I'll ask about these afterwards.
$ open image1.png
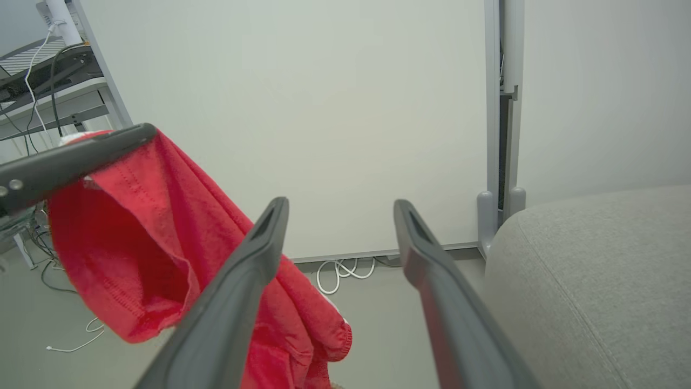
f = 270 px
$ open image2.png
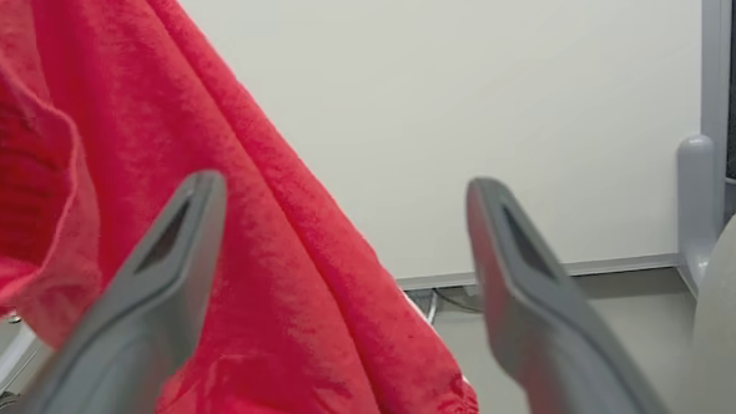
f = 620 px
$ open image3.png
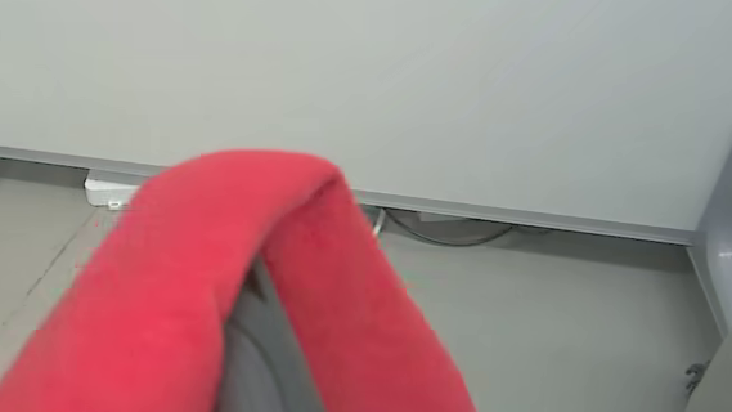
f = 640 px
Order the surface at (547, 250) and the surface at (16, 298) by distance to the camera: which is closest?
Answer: The surface at (16, 298) is the nearer one.
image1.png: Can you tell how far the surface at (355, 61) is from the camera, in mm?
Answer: The camera is 613 mm from the surface at (355, 61).
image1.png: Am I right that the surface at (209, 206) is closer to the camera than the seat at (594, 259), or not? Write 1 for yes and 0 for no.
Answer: 1
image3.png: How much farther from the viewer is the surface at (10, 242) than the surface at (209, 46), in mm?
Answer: 103 mm farther.
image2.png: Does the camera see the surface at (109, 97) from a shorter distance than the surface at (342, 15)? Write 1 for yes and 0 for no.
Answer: 1
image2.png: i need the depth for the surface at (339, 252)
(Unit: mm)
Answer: 191 mm from the camera.
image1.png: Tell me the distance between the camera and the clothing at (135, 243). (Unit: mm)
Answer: Approximately 169 mm.
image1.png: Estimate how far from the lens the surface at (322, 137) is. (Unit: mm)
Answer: The depth is 702 mm.
